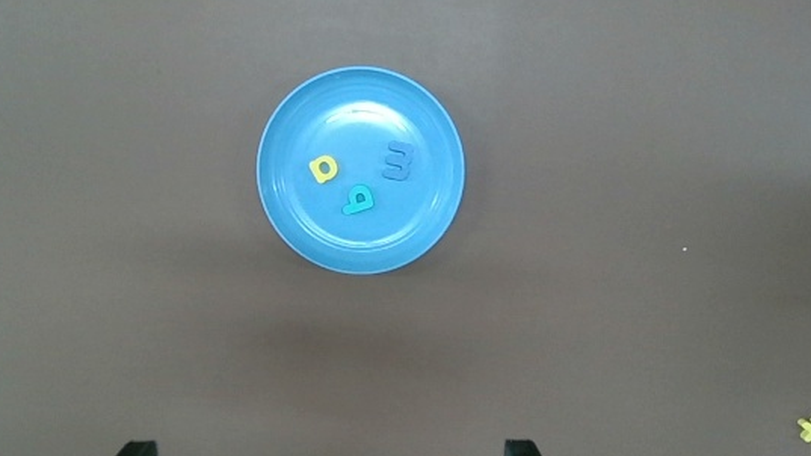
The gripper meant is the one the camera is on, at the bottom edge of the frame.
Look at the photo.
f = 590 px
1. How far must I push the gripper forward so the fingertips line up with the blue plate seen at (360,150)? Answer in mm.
418
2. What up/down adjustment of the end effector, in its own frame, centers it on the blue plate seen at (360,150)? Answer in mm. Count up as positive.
105
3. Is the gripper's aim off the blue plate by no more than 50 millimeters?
no
